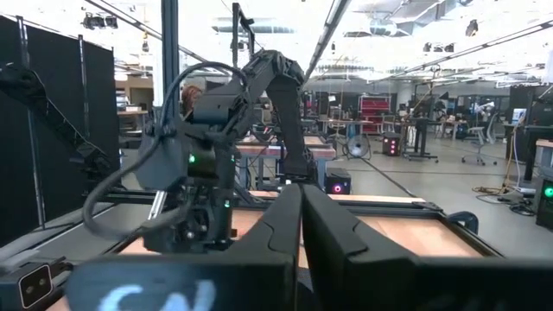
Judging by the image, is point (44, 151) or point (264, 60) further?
point (44, 151)

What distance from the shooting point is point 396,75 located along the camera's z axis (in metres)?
4.67

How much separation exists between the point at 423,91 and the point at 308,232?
542.3 cm

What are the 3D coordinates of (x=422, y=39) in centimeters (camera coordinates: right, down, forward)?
(239.7, -186.5, 451.1)

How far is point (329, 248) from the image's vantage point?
0.227 feet

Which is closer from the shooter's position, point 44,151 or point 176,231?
point 176,231

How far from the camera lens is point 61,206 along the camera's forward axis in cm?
249.2

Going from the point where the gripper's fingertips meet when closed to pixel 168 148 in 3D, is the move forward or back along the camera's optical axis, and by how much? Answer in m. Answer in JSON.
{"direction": "forward", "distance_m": 0.176}

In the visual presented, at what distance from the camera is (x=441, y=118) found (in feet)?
15.60

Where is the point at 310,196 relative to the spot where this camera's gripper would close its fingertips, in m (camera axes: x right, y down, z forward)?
(0.001, -0.005, -0.017)

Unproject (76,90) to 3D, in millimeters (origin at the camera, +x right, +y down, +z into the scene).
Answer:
(-1888, -605, 2631)

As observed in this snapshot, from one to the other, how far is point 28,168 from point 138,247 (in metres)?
2.32

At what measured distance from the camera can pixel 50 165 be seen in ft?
7.75

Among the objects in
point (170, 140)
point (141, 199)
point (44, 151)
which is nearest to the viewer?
point (170, 140)

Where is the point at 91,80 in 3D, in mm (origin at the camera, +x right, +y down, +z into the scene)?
(-1872, -744, 2817)

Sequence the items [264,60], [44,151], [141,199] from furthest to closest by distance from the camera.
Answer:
[44,151], [141,199], [264,60]

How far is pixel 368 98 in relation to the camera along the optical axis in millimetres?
4663

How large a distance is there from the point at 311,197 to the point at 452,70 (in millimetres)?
5652

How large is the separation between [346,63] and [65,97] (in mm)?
3832

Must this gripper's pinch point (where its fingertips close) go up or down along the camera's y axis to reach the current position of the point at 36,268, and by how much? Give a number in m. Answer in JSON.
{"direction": "down", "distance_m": 0.134}

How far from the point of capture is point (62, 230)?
2315 millimetres

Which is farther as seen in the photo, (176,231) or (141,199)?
(141,199)

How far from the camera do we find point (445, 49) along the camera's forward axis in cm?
455.7

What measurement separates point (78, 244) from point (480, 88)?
6.01 meters

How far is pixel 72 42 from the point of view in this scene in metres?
2.57

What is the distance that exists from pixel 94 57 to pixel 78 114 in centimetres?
64.7

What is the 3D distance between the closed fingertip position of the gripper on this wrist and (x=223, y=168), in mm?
234
